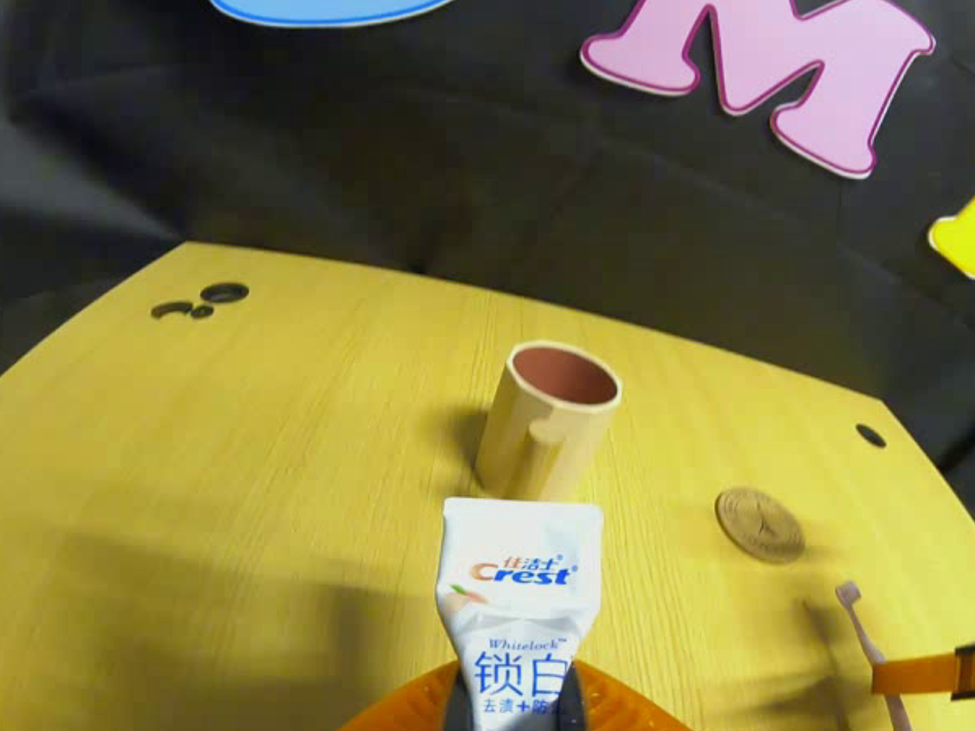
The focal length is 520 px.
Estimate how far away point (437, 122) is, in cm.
41.0
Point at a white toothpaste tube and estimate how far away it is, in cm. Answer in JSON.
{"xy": [520, 595], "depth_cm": 13.5}
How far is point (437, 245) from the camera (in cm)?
54.2
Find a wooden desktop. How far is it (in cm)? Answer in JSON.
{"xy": [132, 492], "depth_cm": 26.5}
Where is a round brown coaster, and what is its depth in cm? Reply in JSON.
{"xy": [759, 525], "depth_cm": 41.7}
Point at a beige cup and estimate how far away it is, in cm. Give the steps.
Location: (547, 417)
Opposite edges: (491, 406), (602, 445)
Size in pixels = √((602 - 491)² + (445 - 406)²) = 118 px
Actual size ≈ 7.5 cm
Depth = focal length · actual size / size in pixels = 520 · 7.5 / 118 = 33.1 cm
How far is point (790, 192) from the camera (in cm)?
45.6
